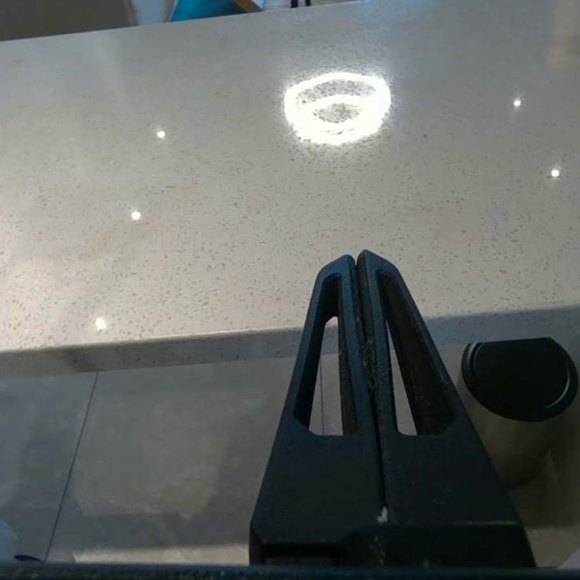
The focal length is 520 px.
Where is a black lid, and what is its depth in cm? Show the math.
Pixel: (519, 371)
Opposite edges: (466, 385), (576, 376)
Span in the image = sqrt((576 - 466)^2 + (385 - 376)^2) = 110 px
Physical span ≈ 19.3 cm
Distance from the camera = focal length * physical span / span in the image = 520 * 19.3 / 110 = 91.2 cm
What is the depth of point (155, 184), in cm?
50.6
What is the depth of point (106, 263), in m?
0.441
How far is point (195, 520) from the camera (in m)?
1.087
